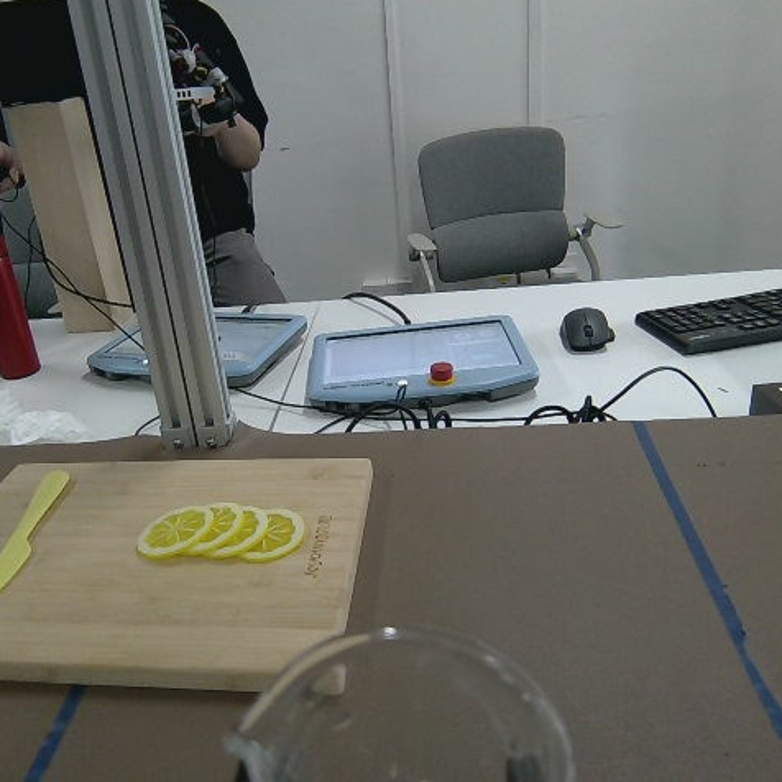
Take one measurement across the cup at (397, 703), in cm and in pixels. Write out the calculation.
Actual span ~ 16.5 cm
Endpoints: (253, 703), (551, 703)
Span in the image = 551 - 253 = 298 px
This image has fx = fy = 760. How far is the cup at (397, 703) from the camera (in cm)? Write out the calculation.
Distance from the camera = focal length * actual span / span in the image = 760 * 16.5 / 298 = 42.1 cm
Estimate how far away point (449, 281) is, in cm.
229.5
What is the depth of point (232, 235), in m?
1.69
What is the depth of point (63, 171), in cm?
126.5
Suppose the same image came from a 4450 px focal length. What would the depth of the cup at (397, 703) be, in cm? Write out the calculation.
Distance from the camera = focal length * actual span / span in the image = 4450 * 16.5 / 298 = 246.4 cm
